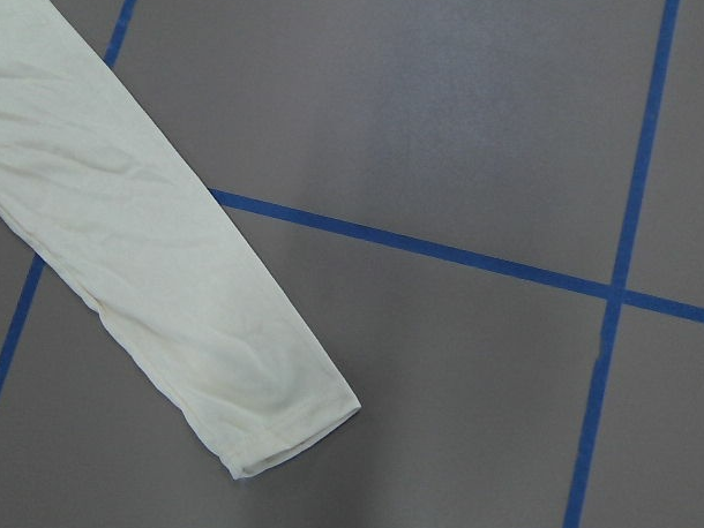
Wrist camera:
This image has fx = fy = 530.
Give the depth of the spot at pixel (558, 401) relative to the camera. -> The spot at pixel (558, 401) sits about 352 millimeters away.
Give the depth of the spot at pixel (398, 68) relative to the camera. -> The spot at pixel (398, 68) sits about 393 millimeters away.
Give the depth of the spot at pixel (315, 19) relative to the camera. -> The spot at pixel (315, 19) sits about 403 millimeters away.
Give the depth of the spot at pixel (621, 496) relative to the camera. -> The spot at pixel (621, 496) sits about 341 millimeters away.
